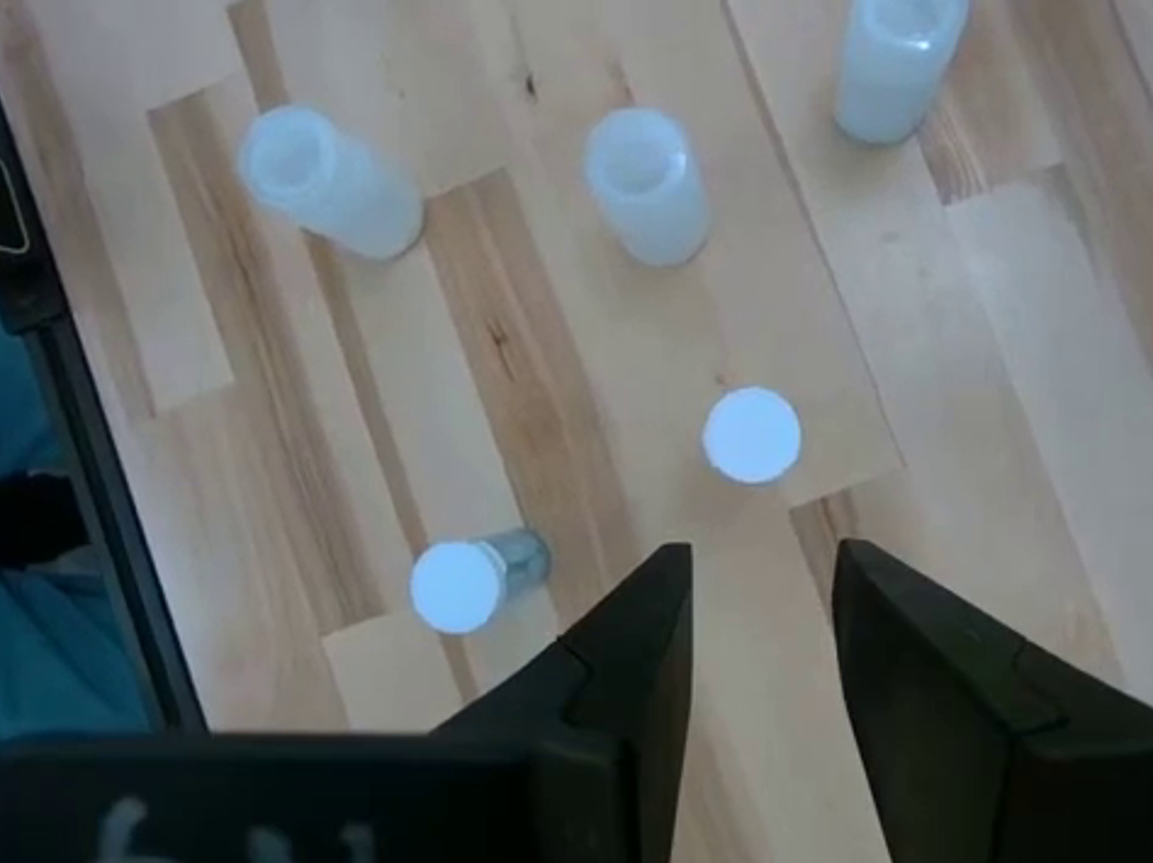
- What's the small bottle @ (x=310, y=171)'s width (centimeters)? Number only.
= 3.2
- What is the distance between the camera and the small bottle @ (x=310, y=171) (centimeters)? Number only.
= 23.4
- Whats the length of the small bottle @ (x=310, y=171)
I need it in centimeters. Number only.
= 6.2
